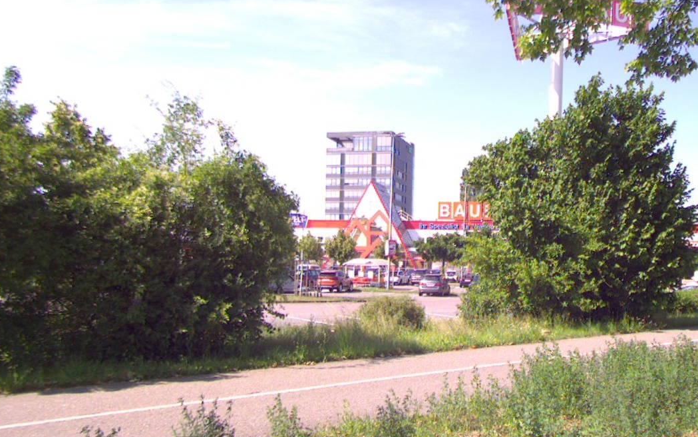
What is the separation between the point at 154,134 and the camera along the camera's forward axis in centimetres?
952

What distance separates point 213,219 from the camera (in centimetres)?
1068

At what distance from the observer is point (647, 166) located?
17537mm

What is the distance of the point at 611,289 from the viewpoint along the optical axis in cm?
1673

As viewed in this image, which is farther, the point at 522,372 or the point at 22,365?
the point at 22,365

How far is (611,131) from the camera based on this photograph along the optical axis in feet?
62.3

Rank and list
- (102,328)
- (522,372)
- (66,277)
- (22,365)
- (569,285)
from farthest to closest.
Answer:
(569,285) > (66,277) > (102,328) > (22,365) > (522,372)

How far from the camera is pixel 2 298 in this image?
10585 mm

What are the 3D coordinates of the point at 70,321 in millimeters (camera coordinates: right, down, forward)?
(-3897, 1408, 9634)

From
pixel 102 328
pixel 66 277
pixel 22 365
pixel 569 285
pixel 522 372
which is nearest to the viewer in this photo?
pixel 522 372

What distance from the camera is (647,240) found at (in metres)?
16.5

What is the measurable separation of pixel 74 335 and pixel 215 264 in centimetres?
219

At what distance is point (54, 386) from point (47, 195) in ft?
9.97

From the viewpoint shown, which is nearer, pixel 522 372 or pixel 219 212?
pixel 522 372

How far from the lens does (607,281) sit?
17.4 m

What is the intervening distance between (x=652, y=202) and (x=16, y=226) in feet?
47.4

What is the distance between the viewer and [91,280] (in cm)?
966

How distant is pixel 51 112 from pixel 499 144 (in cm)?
1217

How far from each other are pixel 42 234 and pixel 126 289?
128 centimetres

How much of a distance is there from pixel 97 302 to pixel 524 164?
1283 cm

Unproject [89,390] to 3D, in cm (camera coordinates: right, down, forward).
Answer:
(-304, 196, 800)

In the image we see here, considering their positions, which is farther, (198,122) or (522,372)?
(198,122)

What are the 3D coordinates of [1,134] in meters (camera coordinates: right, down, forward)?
(-5.06, -1.16, 10.32)
